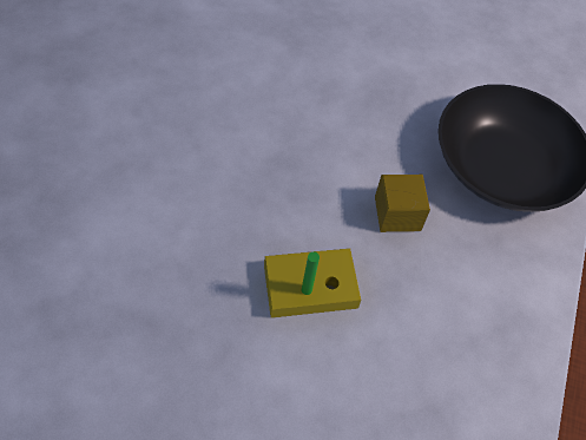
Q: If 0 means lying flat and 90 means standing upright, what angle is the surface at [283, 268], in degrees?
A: 0
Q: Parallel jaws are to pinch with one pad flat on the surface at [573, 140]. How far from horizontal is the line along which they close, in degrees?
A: 32
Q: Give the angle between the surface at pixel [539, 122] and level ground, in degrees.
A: 45
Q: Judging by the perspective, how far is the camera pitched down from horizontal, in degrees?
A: 58
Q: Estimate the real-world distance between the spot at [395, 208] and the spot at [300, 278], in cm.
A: 9
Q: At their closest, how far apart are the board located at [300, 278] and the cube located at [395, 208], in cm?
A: 3
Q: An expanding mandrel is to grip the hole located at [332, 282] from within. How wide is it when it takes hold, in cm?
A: 1
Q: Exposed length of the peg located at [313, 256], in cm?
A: 5
